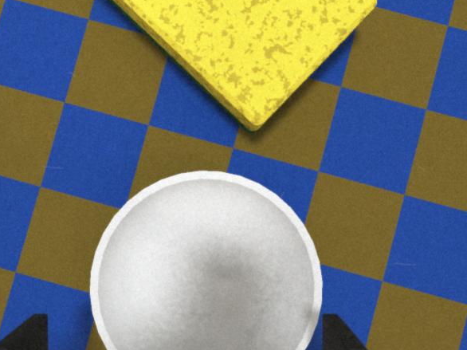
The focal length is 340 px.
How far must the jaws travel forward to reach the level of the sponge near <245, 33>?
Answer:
Around 2.4 cm.
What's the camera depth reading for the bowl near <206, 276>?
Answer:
Around 14.8 cm.
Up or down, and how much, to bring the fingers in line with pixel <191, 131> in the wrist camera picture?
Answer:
Up: 7.0 cm.
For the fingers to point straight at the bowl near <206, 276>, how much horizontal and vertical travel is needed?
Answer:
Right: 0.6 cm; up: 0.7 cm.
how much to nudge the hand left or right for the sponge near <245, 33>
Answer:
Right: 2.1 cm.
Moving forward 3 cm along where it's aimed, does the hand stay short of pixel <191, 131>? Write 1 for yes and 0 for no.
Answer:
1
